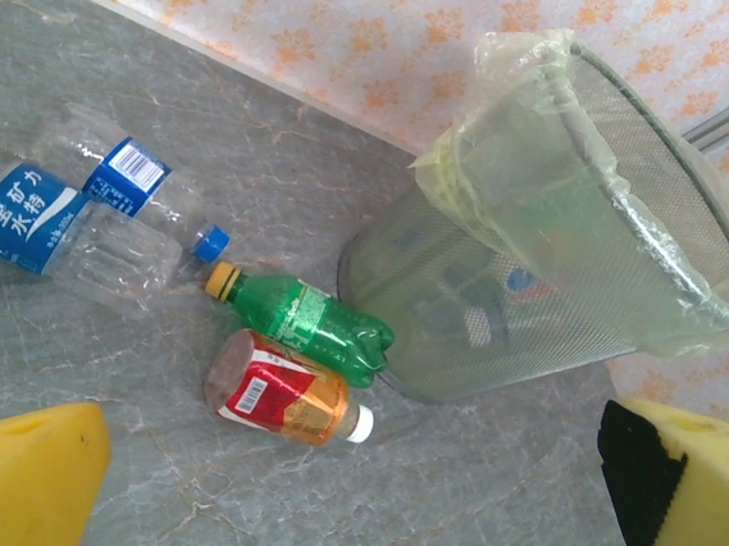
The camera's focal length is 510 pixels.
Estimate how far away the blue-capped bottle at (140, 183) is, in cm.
36.9
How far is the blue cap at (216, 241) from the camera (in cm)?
41.4
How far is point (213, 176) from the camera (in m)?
0.492
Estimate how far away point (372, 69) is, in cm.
66.5
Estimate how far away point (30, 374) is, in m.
0.318
